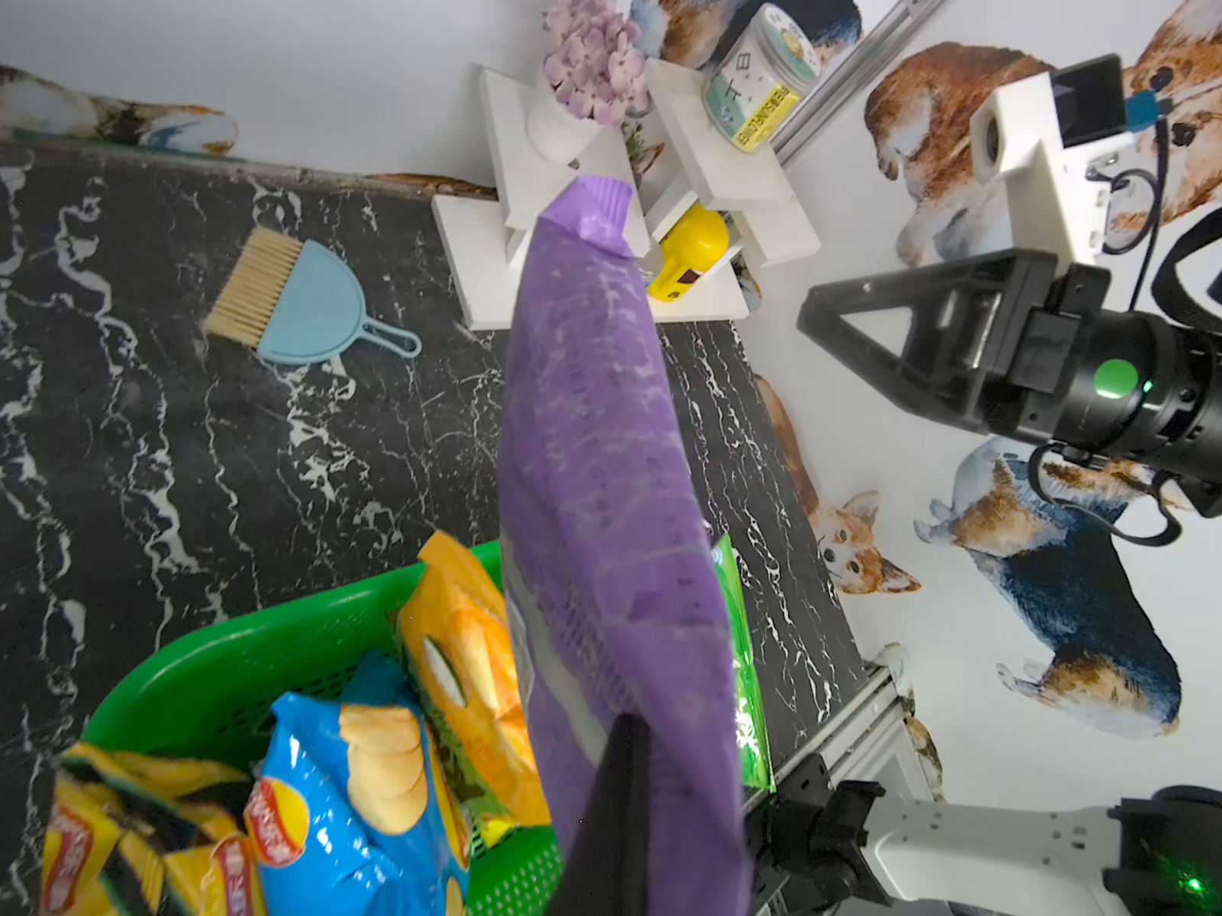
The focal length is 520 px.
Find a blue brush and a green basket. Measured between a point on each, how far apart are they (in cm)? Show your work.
Blue brush: pixel (292, 302), depth: about 45.7 cm
Green basket: pixel (189, 708), depth: about 30.4 cm
Difference across the image: about 27.0 cm
Depth difference = 45.7 - 30.4 = 15.3 cm
Total distance = sqrt(difference across the image^2 + depth difference^2) = sqrt(27.0^2 + 15.3^2) = 31.0 cm
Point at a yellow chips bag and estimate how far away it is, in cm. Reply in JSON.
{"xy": [450, 619], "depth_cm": 25.6}
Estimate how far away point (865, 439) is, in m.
0.756
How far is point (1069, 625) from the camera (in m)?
0.593
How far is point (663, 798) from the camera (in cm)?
7.9
